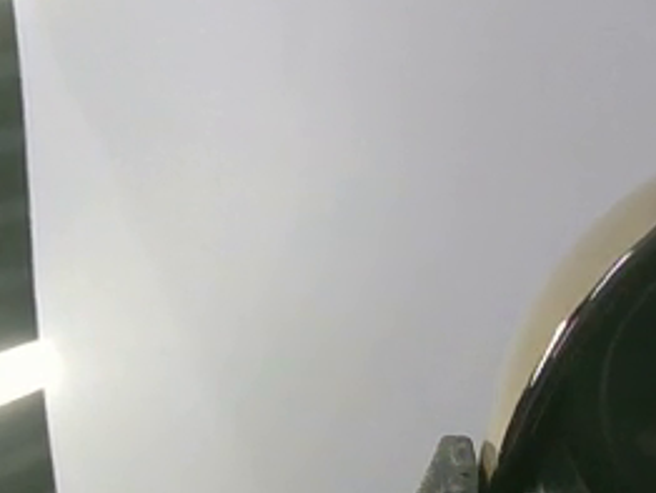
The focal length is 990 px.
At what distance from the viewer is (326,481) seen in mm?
772

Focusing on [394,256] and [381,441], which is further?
[381,441]

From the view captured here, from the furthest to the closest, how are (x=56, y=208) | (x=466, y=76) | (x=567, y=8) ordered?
(x=56, y=208) > (x=466, y=76) > (x=567, y=8)

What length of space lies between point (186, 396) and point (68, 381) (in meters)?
0.164

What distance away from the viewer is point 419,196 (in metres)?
0.635

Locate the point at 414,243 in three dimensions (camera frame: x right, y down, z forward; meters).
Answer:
(0.057, -0.001, 0.649)

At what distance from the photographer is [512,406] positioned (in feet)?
0.405

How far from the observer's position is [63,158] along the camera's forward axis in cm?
87.2

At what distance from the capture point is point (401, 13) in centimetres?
60.8

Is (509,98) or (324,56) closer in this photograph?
(509,98)

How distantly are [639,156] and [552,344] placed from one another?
1.431ft

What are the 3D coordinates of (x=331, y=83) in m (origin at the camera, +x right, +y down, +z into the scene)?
(0.005, -0.104, 0.659)

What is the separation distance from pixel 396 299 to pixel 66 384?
1.398 feet

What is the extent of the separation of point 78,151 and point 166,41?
0.153 m

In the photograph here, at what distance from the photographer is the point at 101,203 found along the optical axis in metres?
0.855

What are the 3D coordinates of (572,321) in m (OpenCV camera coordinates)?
(0.030, 0.009, 0.119)

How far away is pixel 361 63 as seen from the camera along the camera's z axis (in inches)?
25.14

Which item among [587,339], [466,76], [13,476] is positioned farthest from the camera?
[13,476]

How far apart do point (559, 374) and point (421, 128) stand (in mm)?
510

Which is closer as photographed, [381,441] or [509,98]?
[509,98]

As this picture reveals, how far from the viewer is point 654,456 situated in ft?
0.579

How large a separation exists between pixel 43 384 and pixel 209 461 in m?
0.224

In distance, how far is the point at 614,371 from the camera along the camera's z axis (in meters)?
0.172
